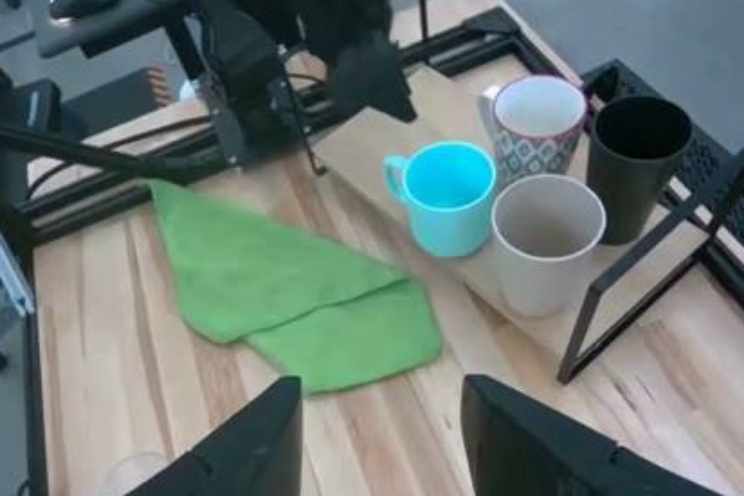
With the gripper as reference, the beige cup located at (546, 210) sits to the right.
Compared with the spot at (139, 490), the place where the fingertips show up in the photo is higher.
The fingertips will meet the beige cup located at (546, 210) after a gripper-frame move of 17.8 cm to the right, 5.3 cm down and 40.0 cm forward.
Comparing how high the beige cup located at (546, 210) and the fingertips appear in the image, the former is higher.
